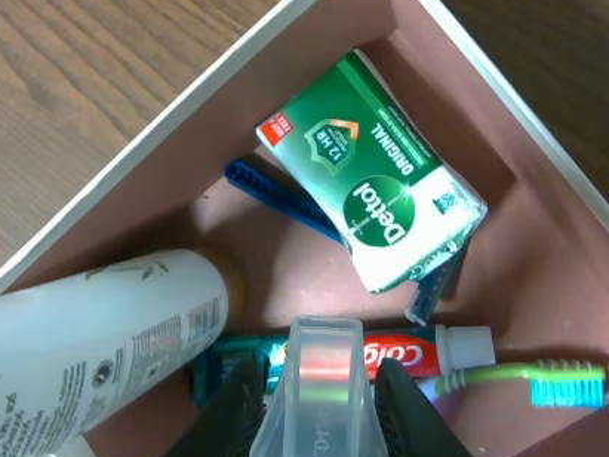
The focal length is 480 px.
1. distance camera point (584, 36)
The depth is 193 mm.
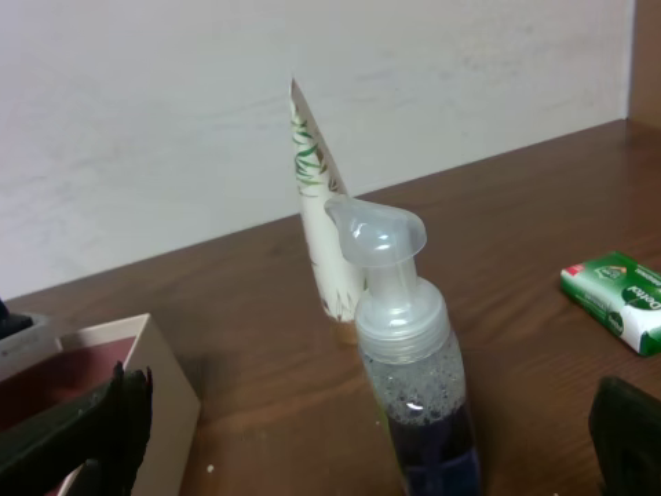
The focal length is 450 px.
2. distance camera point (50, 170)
The depth is 559 mm.
